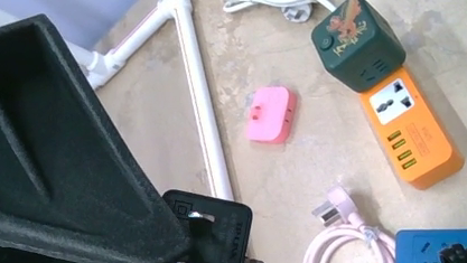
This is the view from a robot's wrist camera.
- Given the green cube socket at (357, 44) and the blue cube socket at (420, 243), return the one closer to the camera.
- The blue cube socket, by the look of it.
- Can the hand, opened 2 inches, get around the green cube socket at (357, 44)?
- No.
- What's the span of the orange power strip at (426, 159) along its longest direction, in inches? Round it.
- Maybe 4 inches.
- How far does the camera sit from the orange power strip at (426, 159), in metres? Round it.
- The depth is 0.41 metres.
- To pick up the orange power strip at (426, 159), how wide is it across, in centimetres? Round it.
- My estimate is 5 centimetres.
